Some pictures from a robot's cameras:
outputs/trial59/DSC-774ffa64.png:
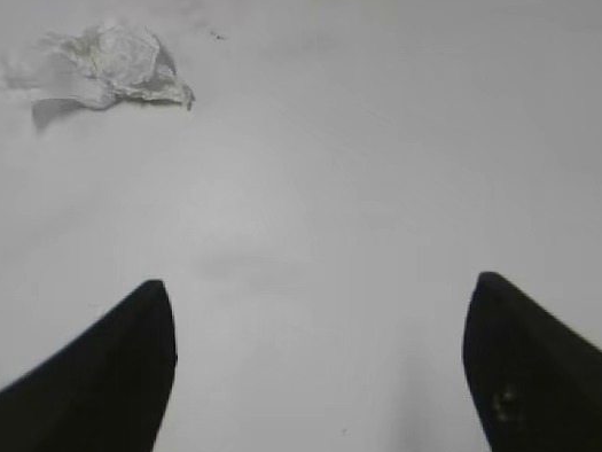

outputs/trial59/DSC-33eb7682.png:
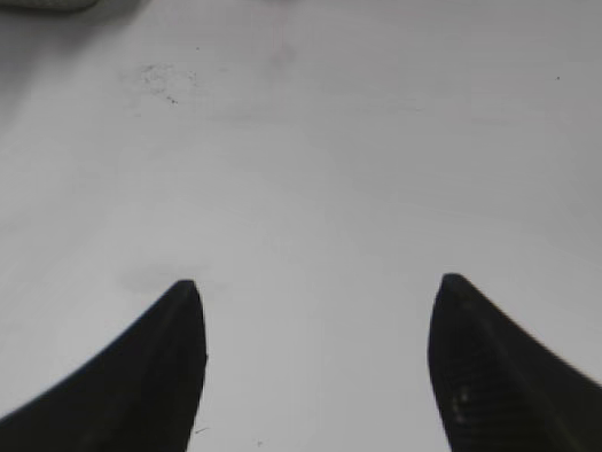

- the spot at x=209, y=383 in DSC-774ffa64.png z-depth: 32.1 cm
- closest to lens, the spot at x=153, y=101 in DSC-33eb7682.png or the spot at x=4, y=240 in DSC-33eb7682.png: the spot at x=4, y=240 in DSC-33eb7682.png
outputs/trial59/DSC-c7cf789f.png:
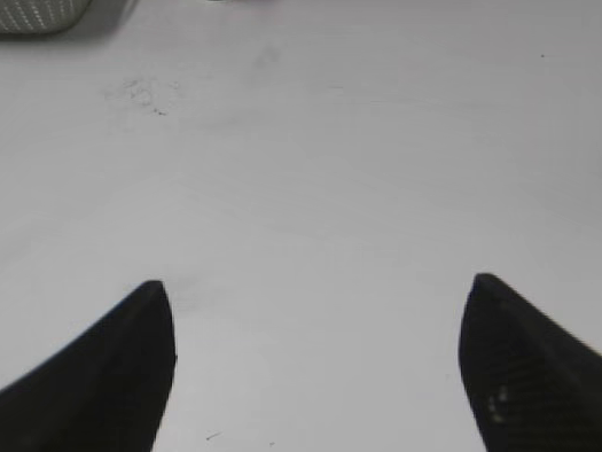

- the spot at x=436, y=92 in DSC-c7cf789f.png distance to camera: 44.2 cm
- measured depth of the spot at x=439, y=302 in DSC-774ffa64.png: 31.5 cm
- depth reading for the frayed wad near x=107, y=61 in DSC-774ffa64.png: 35.9 cm
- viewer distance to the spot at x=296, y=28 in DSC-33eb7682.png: 48.9 cm
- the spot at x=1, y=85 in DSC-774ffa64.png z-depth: 38.6 cm
